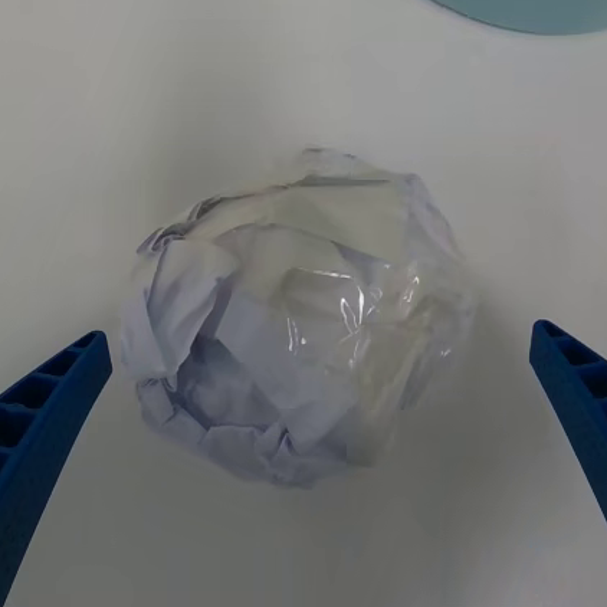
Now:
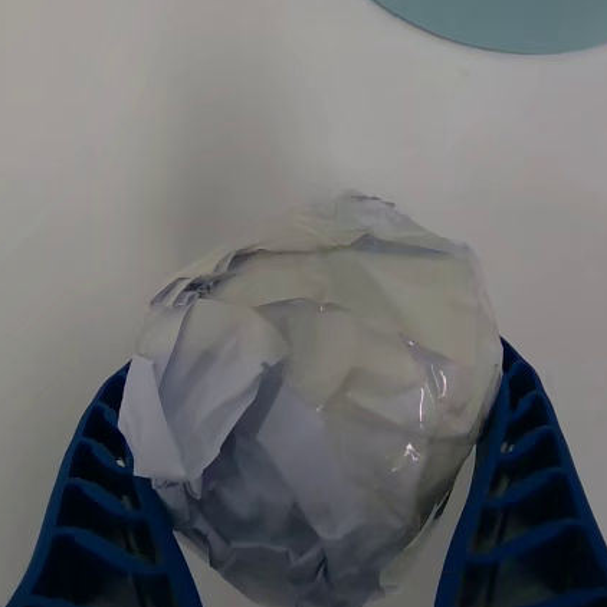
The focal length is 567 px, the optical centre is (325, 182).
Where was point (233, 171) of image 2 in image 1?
[261, 120]
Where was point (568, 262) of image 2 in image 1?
[562, 219]
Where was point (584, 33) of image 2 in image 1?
[590, 15]
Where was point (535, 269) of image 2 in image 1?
[532, 224]
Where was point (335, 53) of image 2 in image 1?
[359, 19]
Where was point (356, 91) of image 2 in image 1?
[377, 55]
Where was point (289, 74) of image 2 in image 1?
[316, 35]
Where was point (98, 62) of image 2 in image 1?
[137, 12]
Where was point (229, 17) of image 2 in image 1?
out of view
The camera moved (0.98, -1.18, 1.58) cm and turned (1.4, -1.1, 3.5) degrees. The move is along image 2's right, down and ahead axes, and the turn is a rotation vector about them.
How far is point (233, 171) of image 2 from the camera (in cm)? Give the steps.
In image 1: (261, 120)
Lens distortion: small
Without the rotation = (261, 120) rotated by (-1.4, 1.1, -3.5) degrees = (269, 138)
Disparity in x = 269 − 233 = 36 px
Pixels from centre = 269 − 325 = -56 px
Depth = (focal length × move right − pixels from centre × move ahead) / disparity = (567 × 0.98 − (-56) × 1.58) / 36 = (555.66 − (-88.48)) / 36 = 644.14 / 36 = 17.9 cm
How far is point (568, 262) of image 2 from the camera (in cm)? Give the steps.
In image 1: (562, 219)
Lens distortion: small
Without the rotation = (562, 219) rotated by (-1.4, 1.1, -3.5) degrees = (578, 218)
Disparity in y = 218 − 262 = -44 px
Pixels from centre = 218 − 182 = 36 px
Depth = (focal length × move down − pixels from centre × move ahead) / disparity = (567 × (-1.18) − 36 × 1.58) / (-44) = (-669.06 − 56.88) / (-44) = -725.94 / (-44) = 16.5 cm
